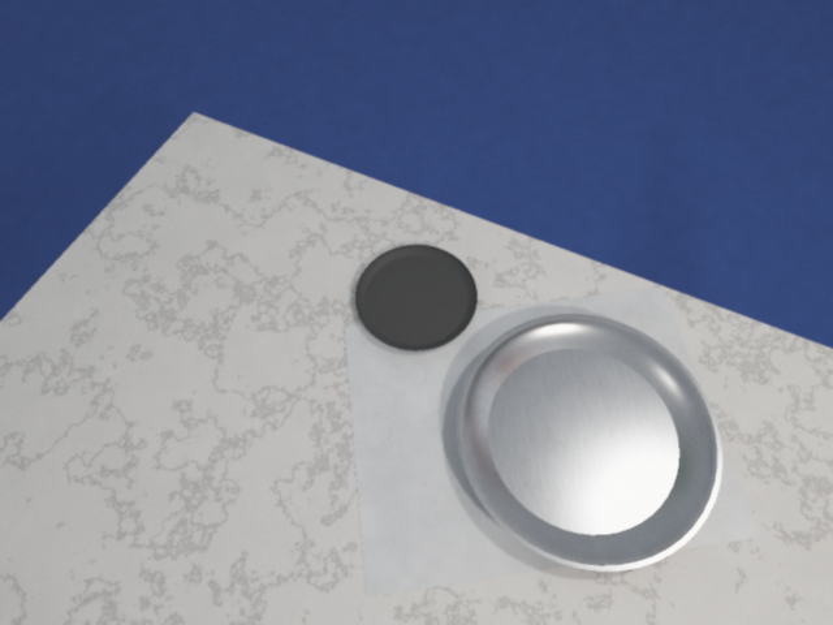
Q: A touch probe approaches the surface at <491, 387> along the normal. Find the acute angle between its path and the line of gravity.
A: 22 deg
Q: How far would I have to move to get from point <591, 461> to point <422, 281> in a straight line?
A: 292 mm
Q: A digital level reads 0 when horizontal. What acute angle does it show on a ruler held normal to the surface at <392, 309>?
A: 90 deg
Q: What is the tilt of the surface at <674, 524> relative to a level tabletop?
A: 31 deg
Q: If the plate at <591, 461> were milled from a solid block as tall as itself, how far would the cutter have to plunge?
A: 22 mm
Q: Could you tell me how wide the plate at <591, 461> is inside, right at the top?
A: 269 mm
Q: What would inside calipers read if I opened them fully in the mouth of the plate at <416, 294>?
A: 150 mm
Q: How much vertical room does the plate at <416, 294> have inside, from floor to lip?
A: 9 mm
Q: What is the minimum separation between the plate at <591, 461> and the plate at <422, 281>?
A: 41 mm
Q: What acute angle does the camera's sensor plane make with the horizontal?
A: 28 deg
